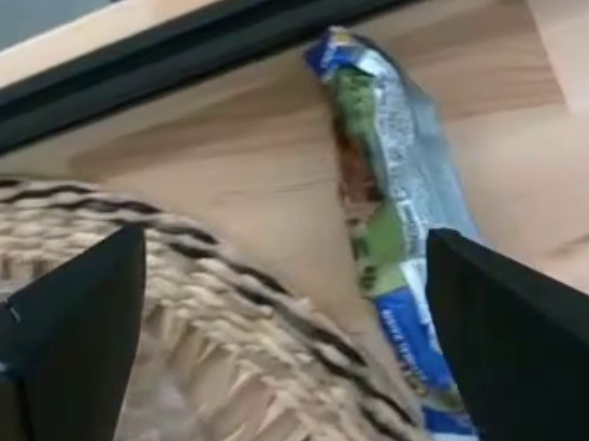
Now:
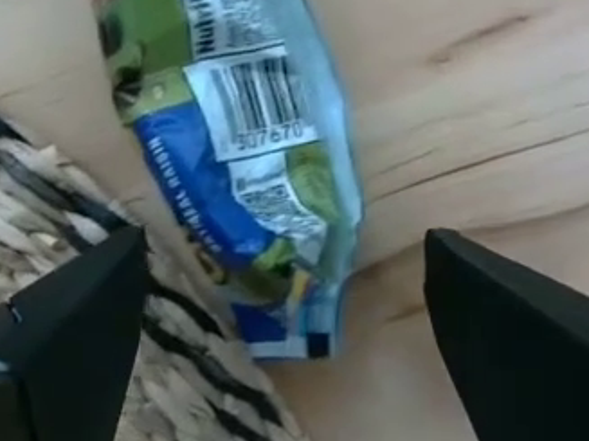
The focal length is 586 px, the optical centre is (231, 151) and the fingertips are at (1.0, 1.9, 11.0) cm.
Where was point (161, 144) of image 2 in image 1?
[390, 314]
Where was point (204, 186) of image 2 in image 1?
[416, 340]
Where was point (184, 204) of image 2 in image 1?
[404, 350]
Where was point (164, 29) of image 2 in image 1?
[391, 246]
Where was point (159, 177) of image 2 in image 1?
[387, 332]
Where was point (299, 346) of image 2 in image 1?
[473, 440]
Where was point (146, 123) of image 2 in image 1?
[381, 300]
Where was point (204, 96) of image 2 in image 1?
[412, 281]
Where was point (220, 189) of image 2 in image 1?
[425, 342]
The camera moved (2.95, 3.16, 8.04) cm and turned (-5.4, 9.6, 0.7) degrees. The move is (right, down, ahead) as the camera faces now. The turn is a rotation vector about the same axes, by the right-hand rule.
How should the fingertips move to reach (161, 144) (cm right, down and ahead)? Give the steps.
In image 1: (390, 314)
Lens distortion: small
Corrected for the turn = (390, 314) rotated by (5.4, -9.6, -0.7) degrees = (288, 251)
Disparity in x = 288 - 161 = 127 px
Pixels from centre = 288 - 231 = 57 px
Depth = (focal length * move right - pixels from centre * move ahead) / disparity = (586 * 2.95 - 57 * 8.04) / 127 = (1728.7 - 458.28) / 127 = 1270.42 / 127 = 10.0 cm
Right of the camera = (x - centre x) * depth / focal length = (161 - 231) * 10.0 / 586 = -1.2 cm
Down from the camera = (y - centre y) * depth / focal length = (144 - 151) * 10.0 / 586 = -0.1 cm
Offset = (right, down, depth) - fingertips = (-1.2, -0.1, 10.0) - (1.0, 1.9, 11.0) = (-2.2, -2.0, -1.0) cm
Between the fingers? no
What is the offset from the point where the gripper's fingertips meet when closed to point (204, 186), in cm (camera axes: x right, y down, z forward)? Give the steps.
In image 1: (416, 340)
Lens distortion: small
Corrected for the turn = (416, 340) rotated by (5.4, -9.6, -0.7) degrees = (311, 273)
Disparity in x = 311 - 204 = 107 px
Pixels from centre = 311 - 231 = 80 px
Depth = (focal length * move right - pixels from centre * move ahead) / disparity = (586 * 2.95 - 80 * 8.04) / 107 = (1728.7 - 643.2) / 107 = 1085.5 / 107 = 10.1 cm
Right of the camera = (x - centre x) * depth / focal length = (204 - 231) * 10.1 / 586 = -0.5 cm
Down from the camera = (y - centre y) * depth / focal length = (186 - 151) * 10.1 / 586 = 0.6 cm
Offset = (right, down, depth) - fingertips = (-0.5, 0.6, 10.1) - (1.0, 1.9, 11.0) = (-1.5, -1.3, -0.9) cm
Between the fingers? maybe
